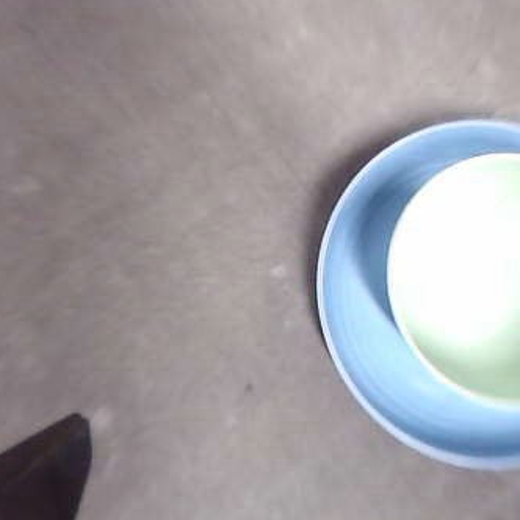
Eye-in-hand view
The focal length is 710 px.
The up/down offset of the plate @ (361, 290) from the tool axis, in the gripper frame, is 4 inches down.
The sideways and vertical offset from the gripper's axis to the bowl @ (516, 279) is 4 inches right and 4 inches down.
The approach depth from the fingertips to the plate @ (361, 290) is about 11 inches.
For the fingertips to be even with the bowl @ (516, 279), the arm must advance 12 inches.
